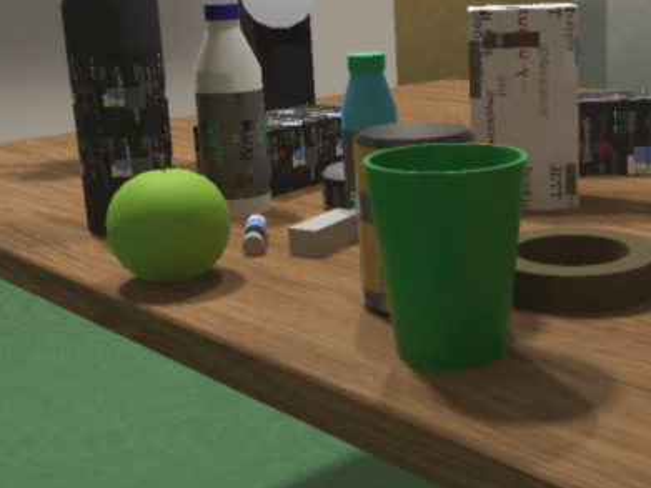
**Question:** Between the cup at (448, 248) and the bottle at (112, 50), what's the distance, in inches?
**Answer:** ~16.6 inches

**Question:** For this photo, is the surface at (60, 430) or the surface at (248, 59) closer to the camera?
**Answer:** the surface at (248, 59)

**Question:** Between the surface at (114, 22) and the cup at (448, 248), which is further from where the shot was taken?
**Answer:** the surface at (114, 22)

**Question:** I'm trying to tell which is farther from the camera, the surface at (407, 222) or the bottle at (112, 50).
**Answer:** the bottle at (112, 50)

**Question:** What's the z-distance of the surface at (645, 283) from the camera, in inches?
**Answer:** ~23.7 inches

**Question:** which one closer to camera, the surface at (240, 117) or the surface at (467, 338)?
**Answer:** the surface at (467, 338)

